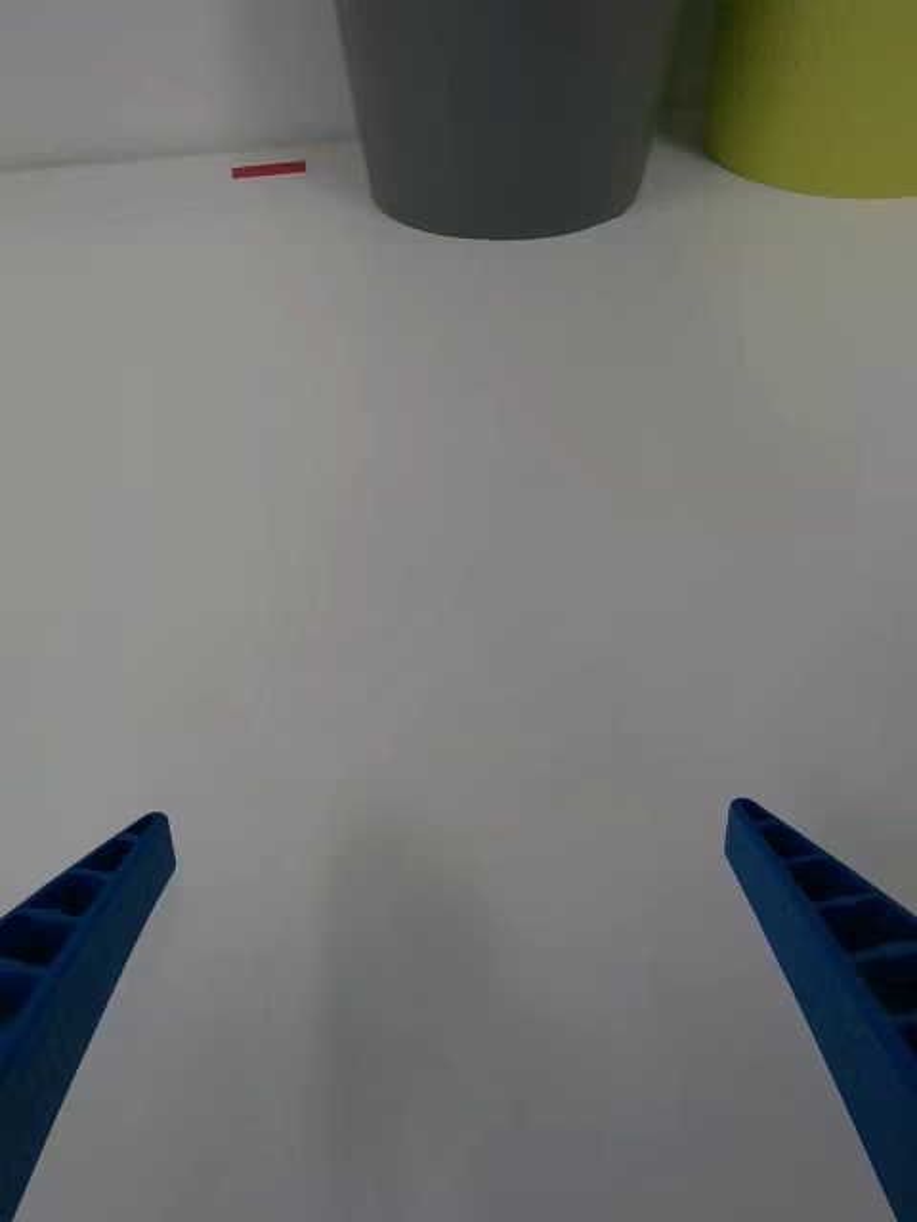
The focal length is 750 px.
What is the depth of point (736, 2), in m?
0.396
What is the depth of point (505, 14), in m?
0.310
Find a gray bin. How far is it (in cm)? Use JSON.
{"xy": [447, 117], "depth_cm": 34.6}
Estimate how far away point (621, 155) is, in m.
0.372
